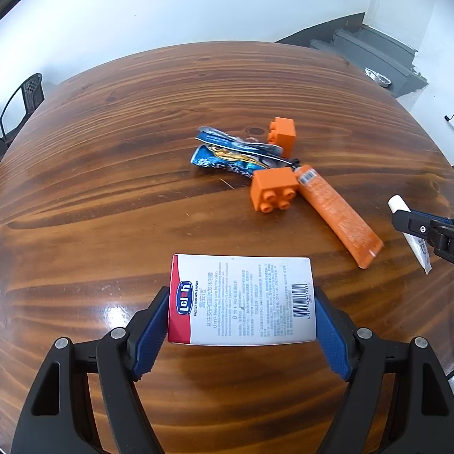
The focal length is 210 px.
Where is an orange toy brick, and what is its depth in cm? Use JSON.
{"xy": [274, 186], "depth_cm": 15.4}
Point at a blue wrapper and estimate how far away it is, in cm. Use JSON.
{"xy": [214, 156], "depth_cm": 17.9}
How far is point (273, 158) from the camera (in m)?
0.174
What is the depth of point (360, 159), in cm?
22.4
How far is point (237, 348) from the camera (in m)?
0.131
